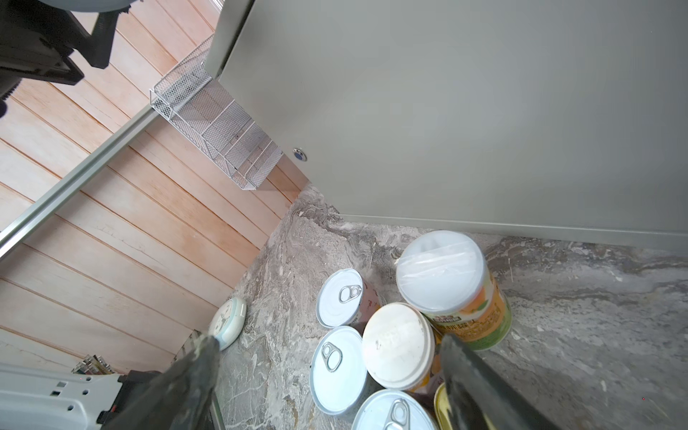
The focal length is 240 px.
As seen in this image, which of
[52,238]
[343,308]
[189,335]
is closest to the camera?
[343,308]

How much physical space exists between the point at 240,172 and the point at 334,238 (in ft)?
1.126

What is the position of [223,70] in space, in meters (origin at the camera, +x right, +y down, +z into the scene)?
(-0.144, -0.183, 0.335)

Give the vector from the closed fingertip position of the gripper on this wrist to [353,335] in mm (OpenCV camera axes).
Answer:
(29, 74, 160)

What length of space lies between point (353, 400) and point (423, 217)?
0.226m

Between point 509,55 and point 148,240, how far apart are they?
0.766 m

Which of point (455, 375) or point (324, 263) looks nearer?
point (455, 375)

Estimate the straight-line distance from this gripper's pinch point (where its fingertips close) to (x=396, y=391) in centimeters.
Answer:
14.5

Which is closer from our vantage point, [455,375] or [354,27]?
[455,375]

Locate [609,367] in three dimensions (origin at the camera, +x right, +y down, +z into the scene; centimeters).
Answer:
(20.2, 10.5, 17.1)

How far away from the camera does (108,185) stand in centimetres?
57.7

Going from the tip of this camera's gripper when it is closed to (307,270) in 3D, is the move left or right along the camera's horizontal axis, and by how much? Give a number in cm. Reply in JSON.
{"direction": "left", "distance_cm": 4.0}

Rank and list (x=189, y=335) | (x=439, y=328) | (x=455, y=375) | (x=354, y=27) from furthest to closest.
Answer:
(x=189, y=335) > (x=439, y=328) > (x=354, y=27) > (x=455, y=375)

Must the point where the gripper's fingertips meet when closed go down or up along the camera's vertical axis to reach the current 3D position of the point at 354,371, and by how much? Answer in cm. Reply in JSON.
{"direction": "down", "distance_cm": 9.4}

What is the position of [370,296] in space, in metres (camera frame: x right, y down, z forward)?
(0.052, 0.097, 0.291)

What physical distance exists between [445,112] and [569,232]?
0.160m

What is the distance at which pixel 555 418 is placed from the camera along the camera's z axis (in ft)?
0.568

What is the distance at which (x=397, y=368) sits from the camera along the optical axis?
192 mm

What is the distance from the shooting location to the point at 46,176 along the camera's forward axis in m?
0.521

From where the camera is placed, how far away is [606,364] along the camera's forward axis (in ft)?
0.568

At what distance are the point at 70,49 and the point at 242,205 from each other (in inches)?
22.06

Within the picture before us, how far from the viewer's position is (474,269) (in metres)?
0.186

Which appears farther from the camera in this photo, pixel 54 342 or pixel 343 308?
pixel 54 342

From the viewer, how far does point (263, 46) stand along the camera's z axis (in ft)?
0.842

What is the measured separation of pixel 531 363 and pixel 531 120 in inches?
7.16

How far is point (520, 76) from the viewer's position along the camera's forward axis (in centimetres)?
15.4

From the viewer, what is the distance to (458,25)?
150 millimetres
